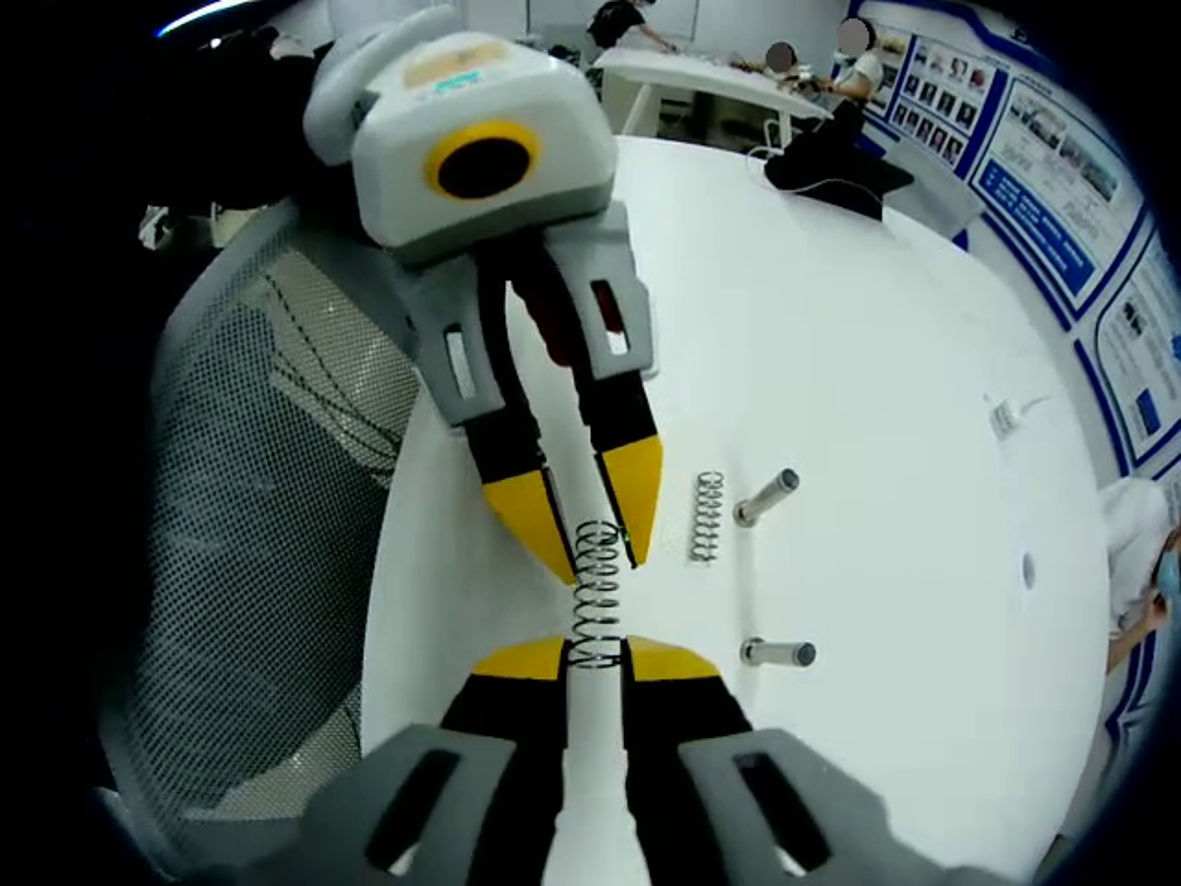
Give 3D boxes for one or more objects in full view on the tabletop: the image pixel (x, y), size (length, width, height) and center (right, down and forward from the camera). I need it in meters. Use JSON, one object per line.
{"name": "silver metal bolt", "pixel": [755, 650], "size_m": [0.014, 0.013, 0.058], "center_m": [0.088, 0.102, 0.155]}
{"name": "silver metal bolt", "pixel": [746, 512], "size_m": [0.011, 0.010, 0.058], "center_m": [0.091, 0.032, 0.191]}

